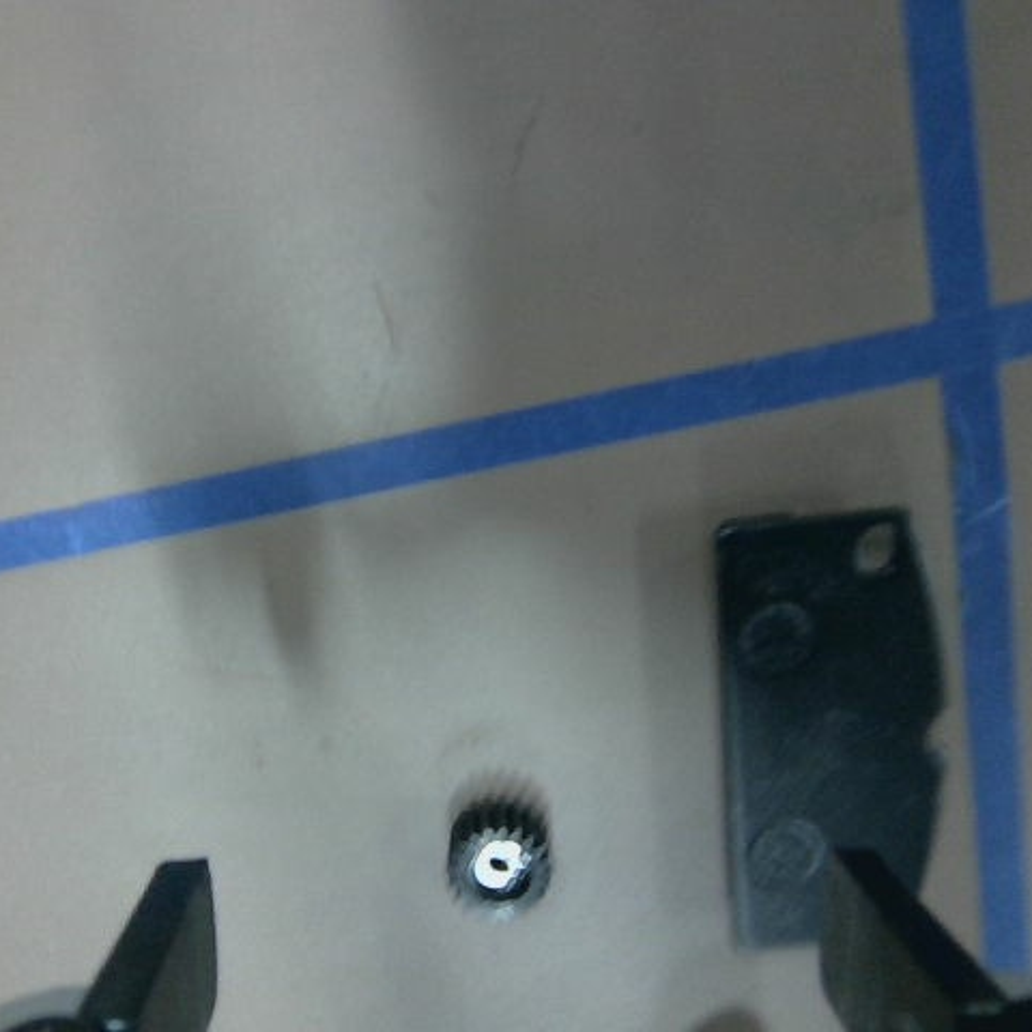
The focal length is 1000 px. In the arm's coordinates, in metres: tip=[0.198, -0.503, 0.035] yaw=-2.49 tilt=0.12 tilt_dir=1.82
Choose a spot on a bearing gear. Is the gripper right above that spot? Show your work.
Bearing gear: at (499, 863)
Going straight down, the gripper lands at: (506, 748)
Offset right in the picture ≈ -0.002 m
Offset up in the picture ≈ -0.024 m
Picture right, in the arm's axes = (cos(yaw), sin(yaw)) = (cos(-2.49), sin(-2.49)) = (-0.795, -0.606)
Picture up, in the arm's axes = (-sin(yaw), cos(yaw)) = (0.606, -0.795)
Move = offset right × picture right + offset up × picture up = -0.002 × (-0.795, -0.606) + (-0.024) × (0.606, -0.795) = (-0.013, 0.020) m
Goal = tip + move = (0.198, -0.503) + (-0.013, 0.020) = (0.185, -0.483) m
Distance to move = √((-0.013)² + 0.020²) = 0.024 m
Lined up (within 0.02 m)? 0.024 ≥ 0.02, so no
